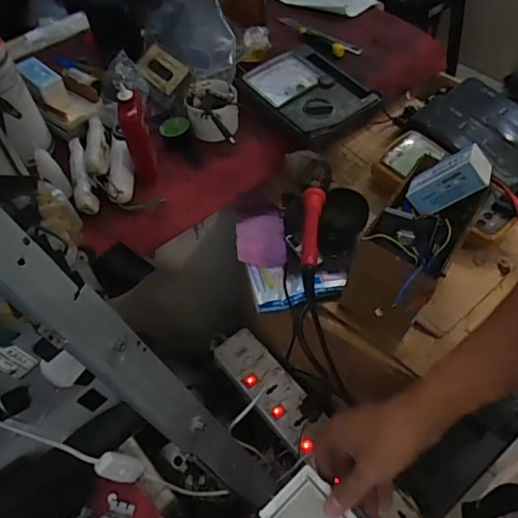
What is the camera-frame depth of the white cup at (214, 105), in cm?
62.4
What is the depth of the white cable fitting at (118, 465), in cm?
47.9
